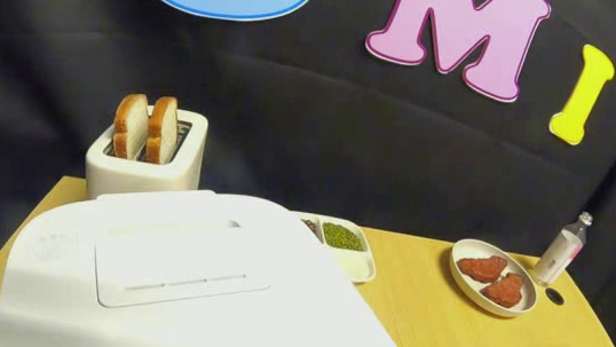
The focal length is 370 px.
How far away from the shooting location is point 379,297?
516mm

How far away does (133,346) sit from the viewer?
154 mm

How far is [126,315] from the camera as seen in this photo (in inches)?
6.76

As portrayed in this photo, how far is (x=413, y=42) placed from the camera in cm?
59.7

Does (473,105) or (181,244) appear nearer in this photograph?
(181,244)

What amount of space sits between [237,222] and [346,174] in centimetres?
44.6

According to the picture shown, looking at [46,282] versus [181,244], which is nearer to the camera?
[46,282]

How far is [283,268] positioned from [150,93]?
45.5 cm

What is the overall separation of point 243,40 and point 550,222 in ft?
3.015

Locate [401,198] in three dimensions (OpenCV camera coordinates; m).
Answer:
(0.198, 0.055, 0.757)

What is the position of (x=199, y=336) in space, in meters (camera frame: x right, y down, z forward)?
(-0.057, 0.099, 0.173)

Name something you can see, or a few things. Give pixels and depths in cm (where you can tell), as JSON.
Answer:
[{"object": "rice cooker", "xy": [188, 324], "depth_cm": 17.9}, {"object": "white toaster", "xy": [145, 152]}, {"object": "small bottle", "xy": [562, 249]}]

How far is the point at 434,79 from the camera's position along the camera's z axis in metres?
0.635

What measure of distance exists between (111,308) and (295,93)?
0.508m

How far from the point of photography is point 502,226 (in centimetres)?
83.8

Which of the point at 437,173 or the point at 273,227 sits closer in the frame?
the point at 273,227

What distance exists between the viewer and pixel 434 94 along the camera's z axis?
0.649 metres

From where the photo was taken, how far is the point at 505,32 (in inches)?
23.58
